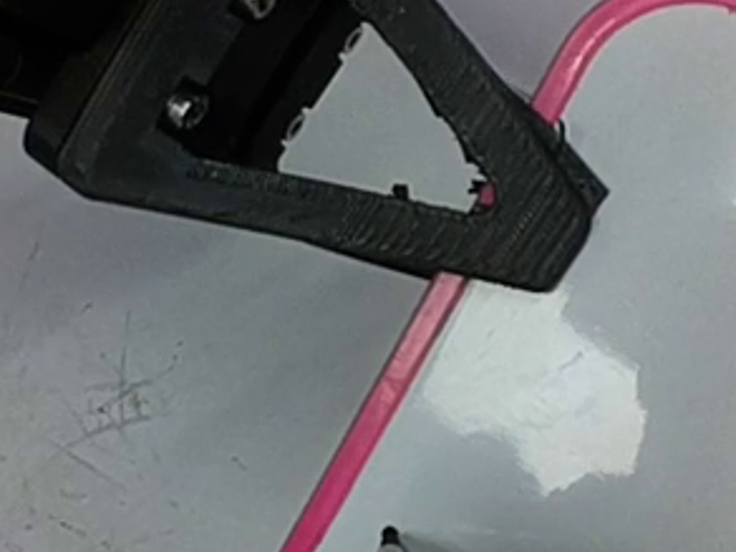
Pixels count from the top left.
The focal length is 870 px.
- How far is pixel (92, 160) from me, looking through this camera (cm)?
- 13.0cm.
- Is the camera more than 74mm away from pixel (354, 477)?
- Yes.
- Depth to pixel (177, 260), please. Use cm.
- 44.4cm.
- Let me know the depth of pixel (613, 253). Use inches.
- 5.3in.
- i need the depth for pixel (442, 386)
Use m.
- 0.144m.
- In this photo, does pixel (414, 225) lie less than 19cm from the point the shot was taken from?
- Yes.
